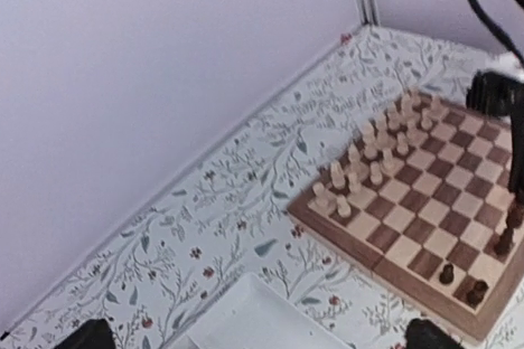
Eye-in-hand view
Operator: The tray at <289, 347>: lateral and vertical shift needed to align the TCP? Use a full sentence.
Robot: Centering the claw on the tray at <289, 347> means moving it 3.3 cm right and 26.2 cm down.
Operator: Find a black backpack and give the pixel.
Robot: I don't see any black backpack in this image.
